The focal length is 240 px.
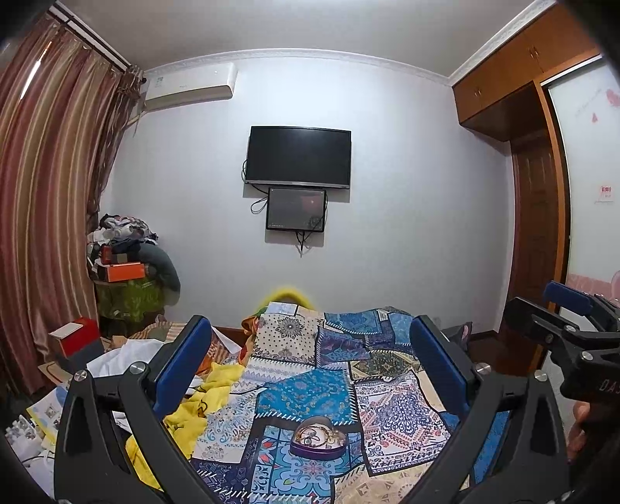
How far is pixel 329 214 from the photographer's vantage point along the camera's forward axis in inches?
66.33

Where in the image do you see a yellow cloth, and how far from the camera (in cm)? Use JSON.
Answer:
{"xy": [201, 403], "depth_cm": 47.5}

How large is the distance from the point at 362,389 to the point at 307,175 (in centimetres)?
138.9

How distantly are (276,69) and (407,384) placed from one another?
7.220 feet

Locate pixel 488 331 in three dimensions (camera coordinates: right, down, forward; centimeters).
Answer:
(183.3, 84.0, 185.7)

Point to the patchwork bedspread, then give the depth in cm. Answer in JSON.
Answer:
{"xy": [310, 387], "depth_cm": 51.5}

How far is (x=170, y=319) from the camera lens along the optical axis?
1.69 metres

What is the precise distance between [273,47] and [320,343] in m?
2.23

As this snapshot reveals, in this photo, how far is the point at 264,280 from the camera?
1.70 m

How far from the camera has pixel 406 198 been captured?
170.0 cm

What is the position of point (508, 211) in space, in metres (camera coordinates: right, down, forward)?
(1.986, -0.383, 1.753)

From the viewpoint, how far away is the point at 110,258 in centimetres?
116.9

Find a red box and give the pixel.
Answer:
(73,338)

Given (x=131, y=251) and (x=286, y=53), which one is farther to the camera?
(x=286, y=53)

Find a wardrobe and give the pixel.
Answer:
(595, 142)

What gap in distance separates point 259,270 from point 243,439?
1392 millimetres

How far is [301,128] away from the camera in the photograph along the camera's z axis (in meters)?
1.56

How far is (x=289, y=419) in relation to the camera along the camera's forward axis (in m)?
0.39

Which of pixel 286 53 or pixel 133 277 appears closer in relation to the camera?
pixel 133 277

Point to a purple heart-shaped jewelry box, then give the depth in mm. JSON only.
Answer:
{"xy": [318, 438], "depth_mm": 334}

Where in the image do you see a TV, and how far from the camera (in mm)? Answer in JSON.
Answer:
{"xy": [298, 157], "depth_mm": 1576}

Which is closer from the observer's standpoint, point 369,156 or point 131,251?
point 131,251

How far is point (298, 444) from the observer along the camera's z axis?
307 mm
